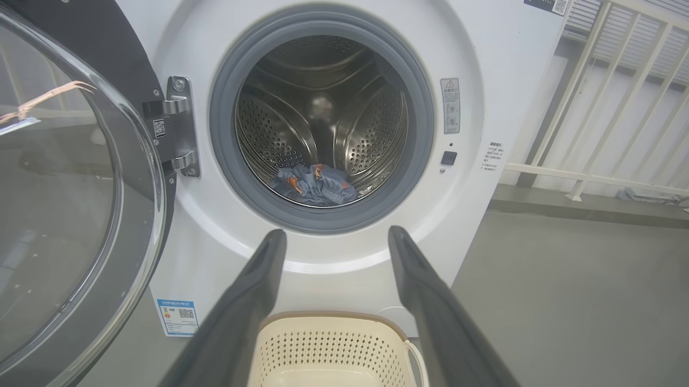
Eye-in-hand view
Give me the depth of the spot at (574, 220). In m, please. 1.520 metres
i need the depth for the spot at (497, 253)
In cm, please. 107.2 centimetres
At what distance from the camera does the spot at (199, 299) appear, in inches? 19.6 inches
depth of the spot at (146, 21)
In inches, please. 11.3 inches
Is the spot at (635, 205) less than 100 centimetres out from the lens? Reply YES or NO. NO
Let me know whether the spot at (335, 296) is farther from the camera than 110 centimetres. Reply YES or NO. NO
